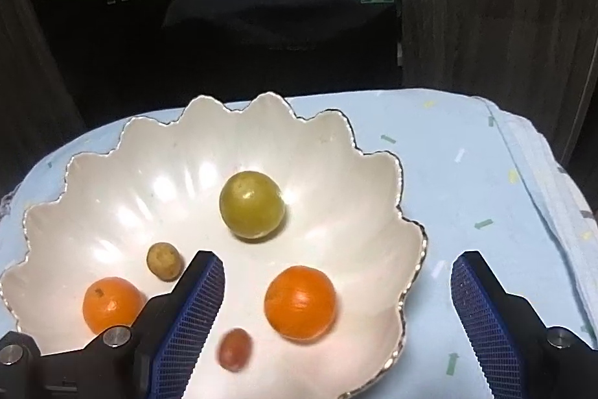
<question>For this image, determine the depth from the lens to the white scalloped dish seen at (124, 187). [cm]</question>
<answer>About 29.8cm from the camera.</answer>
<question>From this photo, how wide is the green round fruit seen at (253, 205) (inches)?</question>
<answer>About 1.8in, judging by the image.</answer>
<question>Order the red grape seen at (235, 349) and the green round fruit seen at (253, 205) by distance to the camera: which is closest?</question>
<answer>It's the red grape.</answer>
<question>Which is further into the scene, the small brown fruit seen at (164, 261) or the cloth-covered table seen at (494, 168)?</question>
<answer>Probably the cloth-covered table.</answer>
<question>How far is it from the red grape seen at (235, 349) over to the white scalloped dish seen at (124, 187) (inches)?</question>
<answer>roughly 6.5in</answer>
